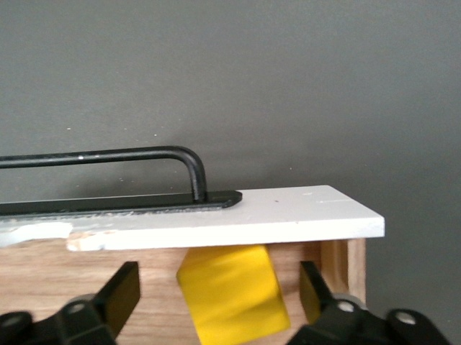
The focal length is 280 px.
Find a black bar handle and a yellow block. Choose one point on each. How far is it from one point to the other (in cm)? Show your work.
Black bar handle: at (181, 154), depth ≈ 14.9 cm
Yellow block: at (229, 283), depth ≈ 14.2 cm
Offset across the image ≈ 7.1 cm
Depth offset = 14.9 - 14.2 = 0.7 cm
Distance = sqrt(offset across the image^2 + depth offset^2) = sqrt(7.1^2 + 0.7^2) = 7.1 cm
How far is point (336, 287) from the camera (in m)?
0.161
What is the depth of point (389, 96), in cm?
29.0
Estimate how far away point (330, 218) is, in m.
0.122
